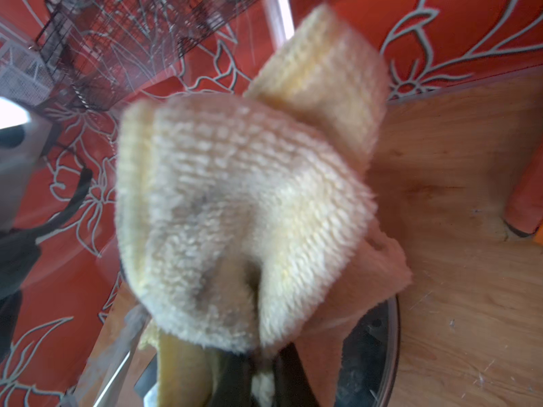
[request] For this image, determine the depth of pixel <462, 155>.
A) 30.1 cm
B) 44.6 cm
[reply] A)
[request] Compute the depth of pixel <290, 317> in camera coordinates.
A) 7.0 cm
B) 4.2 cm
[reply] A)
[request] Depth of pixel <473, 167> from the viewer?
A) 53.6 cm
B) 99.3 cm
C) 183.9 cm
D) 28.9 cm
[reply] D)
[request] Which sits further from the lens, pixel <379, 337> or pixel <461, 234>?
A) pixel <379, 337>
B) pixel <461, 234>
[reply] B)
[request] Which has the larger depth value, pixel <284, 174> or pixel <209, 373>?
A) pixel <209, 373>
B) pixel <284, 174>
[reply] A)
[request] Please compute the straight-line distance between pixel <473, 167> and pixel <462, 155>. Measure in centimeters.
[reply] 2.0 cm.
